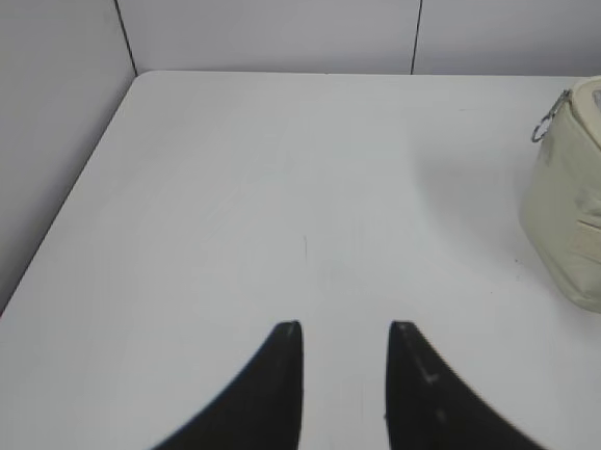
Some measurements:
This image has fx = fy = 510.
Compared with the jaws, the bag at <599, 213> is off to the right.
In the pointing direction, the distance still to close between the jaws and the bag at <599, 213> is 243 mm.
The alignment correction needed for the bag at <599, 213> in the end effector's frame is 184 mm right and 53 mm down.
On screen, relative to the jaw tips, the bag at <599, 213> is higher.
